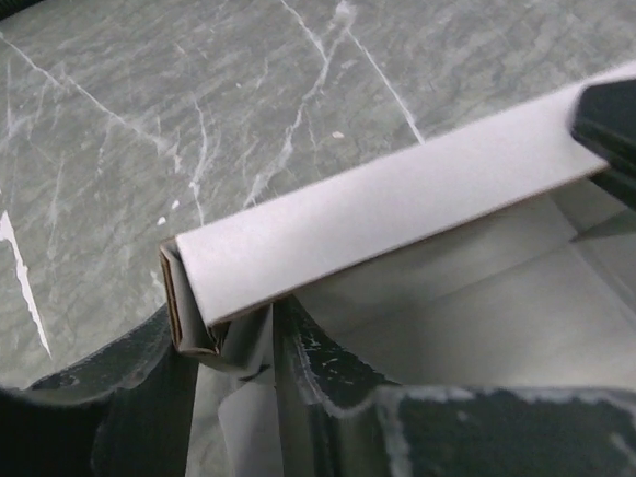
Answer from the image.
Query: I want to know how far pixel <519, 220> is from the camera. Reply in plain English.
Result: Pixel <519, 220> sits about 6.7 inches away.
Query: Judging by depth only, is pixel <610, 427> nearer to the viewer than pixel <269, 277>?
Result: yes
Query: Which would the camera see as farther away: pixel <299, 229> or pixel <366, 42>? Reply in plain English.
Result: Pixel <366, 42>, I'd say.
